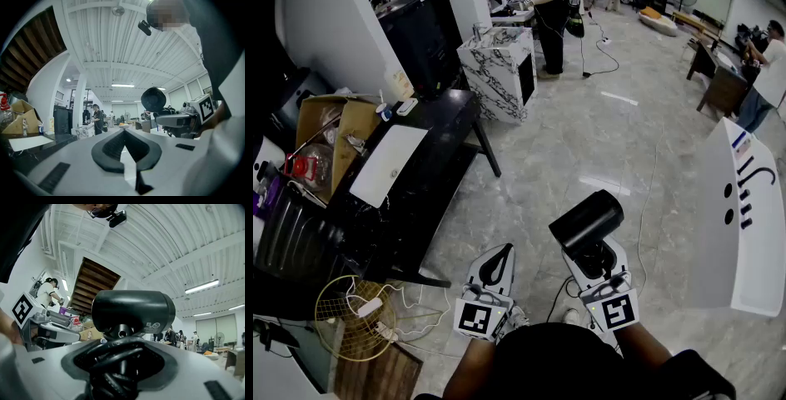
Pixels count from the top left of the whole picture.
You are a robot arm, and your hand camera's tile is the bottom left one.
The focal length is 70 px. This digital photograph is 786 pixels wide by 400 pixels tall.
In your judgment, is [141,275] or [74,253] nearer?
[74,253]

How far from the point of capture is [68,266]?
6.182 feet

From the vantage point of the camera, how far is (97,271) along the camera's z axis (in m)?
2.098

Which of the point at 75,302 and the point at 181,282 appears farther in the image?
the point at 75,302

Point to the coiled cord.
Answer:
(111,374)

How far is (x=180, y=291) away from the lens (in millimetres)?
2409

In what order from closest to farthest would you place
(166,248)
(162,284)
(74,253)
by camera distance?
(166,248) < (74,253) < (162,284)

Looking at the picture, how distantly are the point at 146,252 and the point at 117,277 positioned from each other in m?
1.193

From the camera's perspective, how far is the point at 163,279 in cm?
218.4

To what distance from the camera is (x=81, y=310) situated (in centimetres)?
290.7

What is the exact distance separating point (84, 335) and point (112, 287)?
6.155ft

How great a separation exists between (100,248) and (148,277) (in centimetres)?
168.3

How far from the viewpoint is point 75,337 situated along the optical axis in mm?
152

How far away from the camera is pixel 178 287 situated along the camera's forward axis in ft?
7.453

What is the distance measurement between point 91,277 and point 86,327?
1.712 metres

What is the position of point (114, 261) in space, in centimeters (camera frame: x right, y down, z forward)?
(-20.8, -111.2, 176.8)

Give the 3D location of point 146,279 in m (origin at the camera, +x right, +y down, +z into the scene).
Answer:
(0.821, -0.757, 2.236)

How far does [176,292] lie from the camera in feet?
8.342
